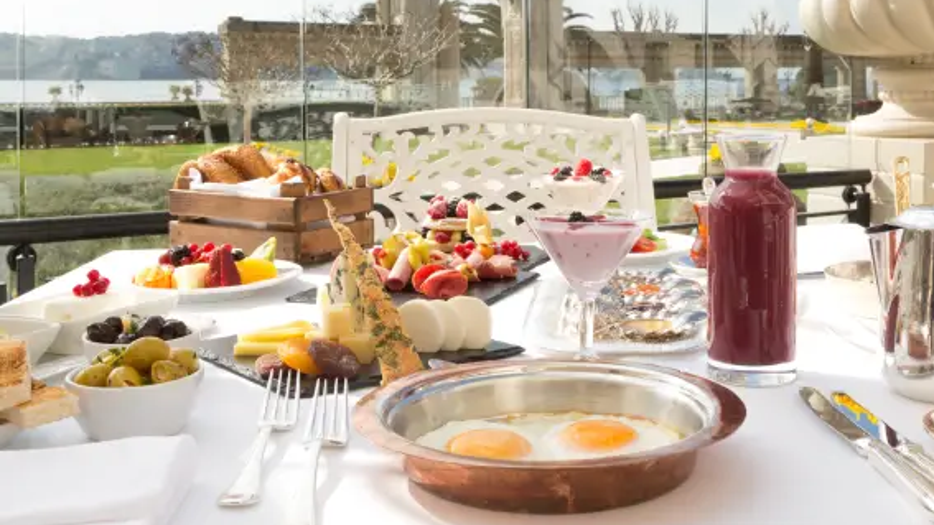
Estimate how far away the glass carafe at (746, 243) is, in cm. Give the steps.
Edges: (751, 131), (751, 386)
True size ≈ 25.1 cm
Apparent size = 386 - 131 = 255 px
Focal length ≈ 1000 px
Depth = focal length * true size / apparent size = 1000 * 25.1 / 255 = 98.4 cm
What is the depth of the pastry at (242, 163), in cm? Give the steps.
Edges: (213, 152), (273, 171)
True size ≈ 11.7 cm
Apparent size = sqrt((273 - 213)^2 + (171 - 152)^2) = 63 px
Depth = focal length * true size / apparent size = 1000 * 11.7 / 63 = 185.7 cm
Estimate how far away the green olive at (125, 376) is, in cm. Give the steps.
Edges: (106, 379), (143, 378)
True size ≈ 3.0 cm
Apparent size = sqrt((143 - 106)^2 + (379 - 378)^2) = 37 px
Depth = focal length * true size / apparent size = 1000 * 3.0 / 37 = 81.1 cm
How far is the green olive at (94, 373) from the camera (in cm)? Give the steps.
Edges: (75, 376), (108, 377)
True size ≈ 2.8 cm
Apparent size = sqrt((108 - 75)^2 + (377 - 376)^2) = 33 px
Depth = focal length * true size / apparent size = 1000 * 2.8 / 33 = 84.8 cm
